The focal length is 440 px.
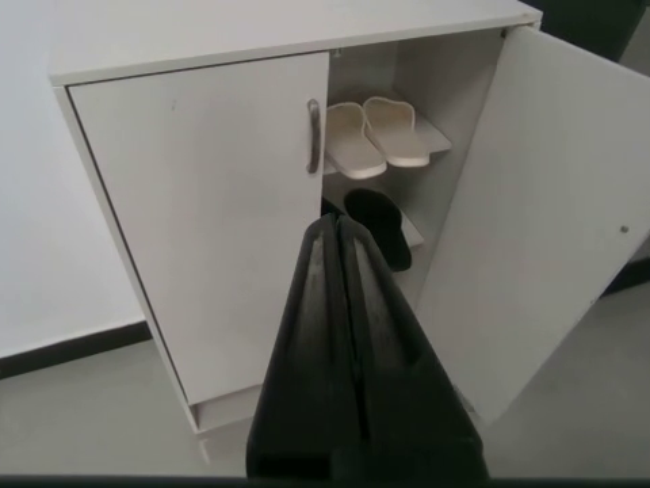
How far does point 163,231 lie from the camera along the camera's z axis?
467mm

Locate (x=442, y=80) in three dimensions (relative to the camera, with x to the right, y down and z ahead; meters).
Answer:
(0.164, -0.230, 0.640)

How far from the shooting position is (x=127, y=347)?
957 mm

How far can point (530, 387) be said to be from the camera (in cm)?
96.9

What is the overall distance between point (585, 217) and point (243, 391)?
66.3 cm

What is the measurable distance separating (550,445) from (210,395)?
0.683 meters

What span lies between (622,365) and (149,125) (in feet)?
3.676

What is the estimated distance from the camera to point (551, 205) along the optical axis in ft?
1.771

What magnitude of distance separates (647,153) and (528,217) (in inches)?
6.39

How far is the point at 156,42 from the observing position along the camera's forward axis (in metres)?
0.370

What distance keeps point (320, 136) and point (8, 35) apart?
415mm

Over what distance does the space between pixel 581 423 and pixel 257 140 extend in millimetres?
912

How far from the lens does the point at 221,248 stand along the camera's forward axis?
52.0cm

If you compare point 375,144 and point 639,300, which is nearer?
point 375,144

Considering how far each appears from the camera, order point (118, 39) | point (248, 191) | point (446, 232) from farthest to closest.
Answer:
point (446, 232) > point (248, 191) > point (118, 39)

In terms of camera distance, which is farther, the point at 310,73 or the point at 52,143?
the point at 52,143

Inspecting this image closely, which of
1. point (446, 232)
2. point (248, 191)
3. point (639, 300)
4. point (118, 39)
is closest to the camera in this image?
point (118, 39)

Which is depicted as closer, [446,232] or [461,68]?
[461,68]

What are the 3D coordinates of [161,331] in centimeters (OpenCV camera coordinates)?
(-21.7, 11.6, 57.6)

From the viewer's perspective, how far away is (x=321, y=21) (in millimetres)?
418

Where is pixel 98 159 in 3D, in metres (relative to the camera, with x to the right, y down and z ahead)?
(-0.202, -0.075, 0.384)

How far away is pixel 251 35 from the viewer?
1.277ft

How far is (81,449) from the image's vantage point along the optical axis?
0.814m
